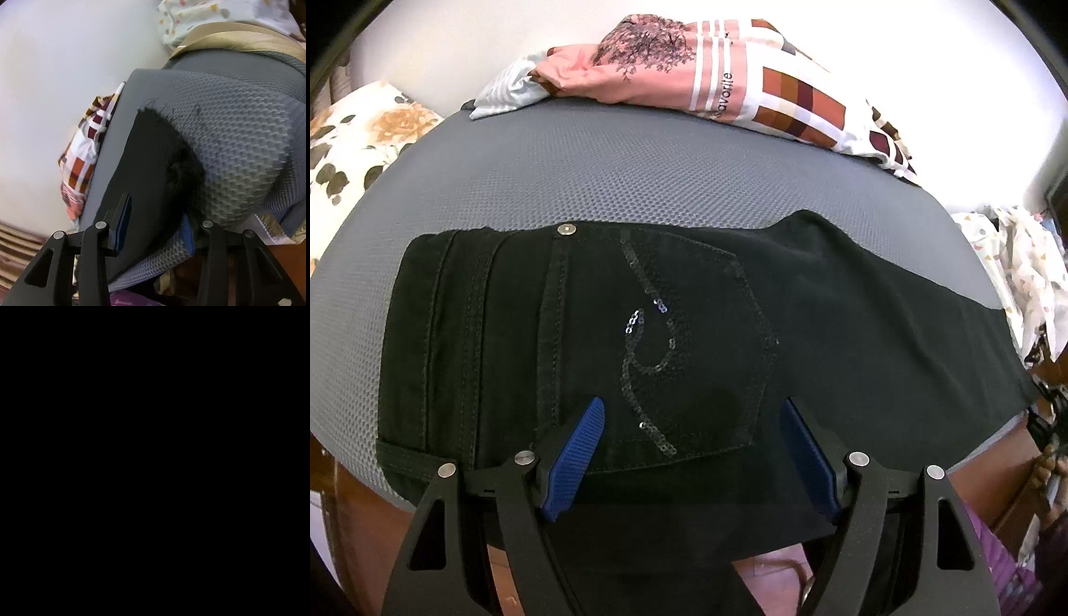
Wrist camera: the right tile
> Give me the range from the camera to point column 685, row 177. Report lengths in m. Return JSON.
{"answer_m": 0.274}
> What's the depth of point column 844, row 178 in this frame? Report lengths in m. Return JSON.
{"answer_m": 0.378}
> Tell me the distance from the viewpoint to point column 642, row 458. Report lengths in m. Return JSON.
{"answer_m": 0.117}
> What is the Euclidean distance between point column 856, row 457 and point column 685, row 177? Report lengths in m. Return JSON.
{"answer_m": 0.284}
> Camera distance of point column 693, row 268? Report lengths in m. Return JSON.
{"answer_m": 0.156}
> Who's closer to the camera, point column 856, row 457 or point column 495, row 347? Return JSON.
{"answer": "point column 856, row 457"}
